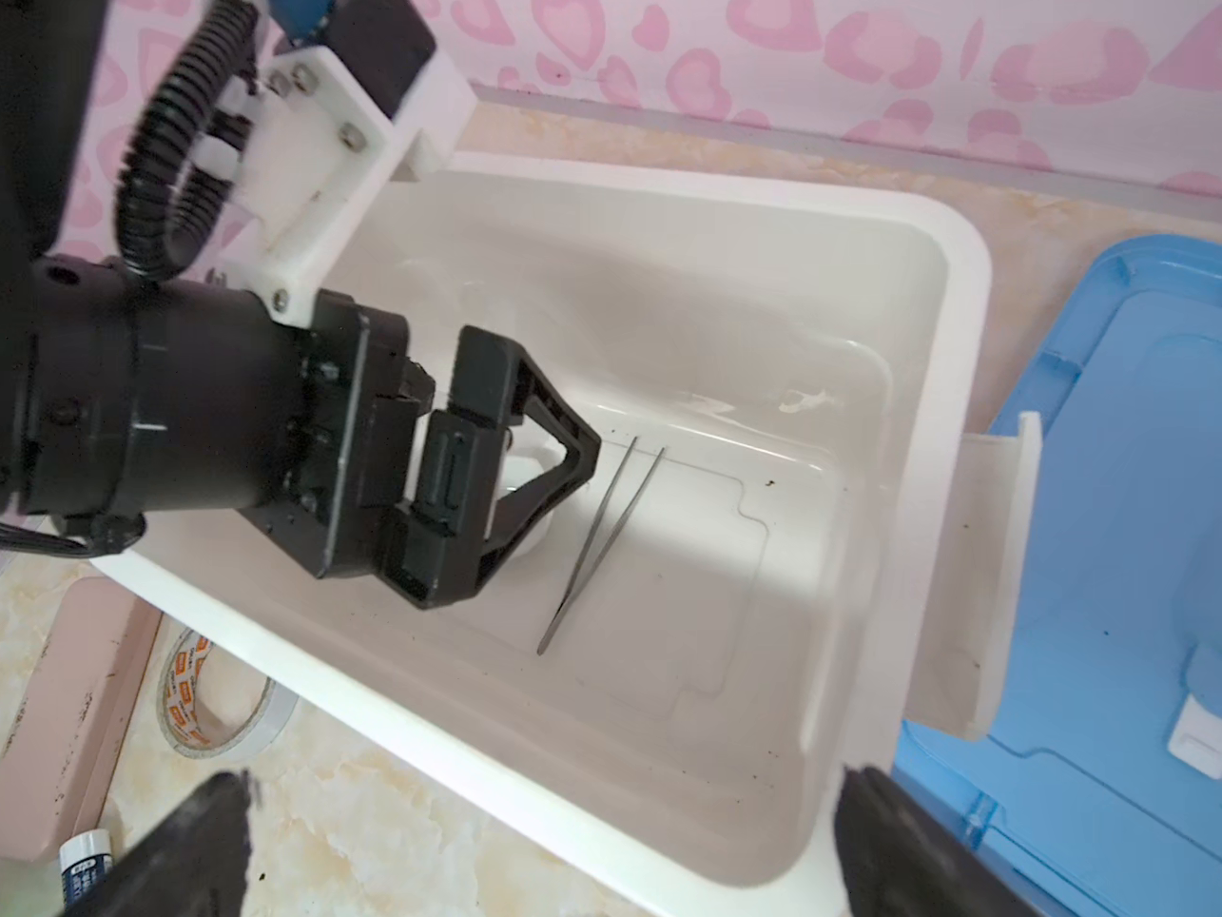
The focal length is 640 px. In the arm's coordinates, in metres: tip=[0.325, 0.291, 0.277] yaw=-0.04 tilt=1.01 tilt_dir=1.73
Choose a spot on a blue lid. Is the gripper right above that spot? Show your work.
Blue lid: at (1213, 561)
Spot straight below the gripper: (640, 817)
Gap right in the picture ≈ 0.251 m
Gap up in the picture ≈ 0.097 m
Picture right, in the arm's axes = (cos(yaw), sin(yaw)) = (cos(-0.04), sin(-0.04)) = (0.999, -0.040)
Picture up, in the arm's axes = (-sin(yaw), cos(yaw)) = (0.040, 0.999)
Move = gap right × picture right + gap up × picture up = 0.251 × (0.999, -0.040) + 0.097 × (0.040, 0.999) = (0.255, 0.087) m
Goal = tip + move = (0.325, 0.291) + (0.255, 0.087) = (0.580, 0.378) m
Length of the move = √(0.255² + 0.087²) = 0.269 m
Lined up (within 0.02 m)? 0.269 ≥ 0.02, so no
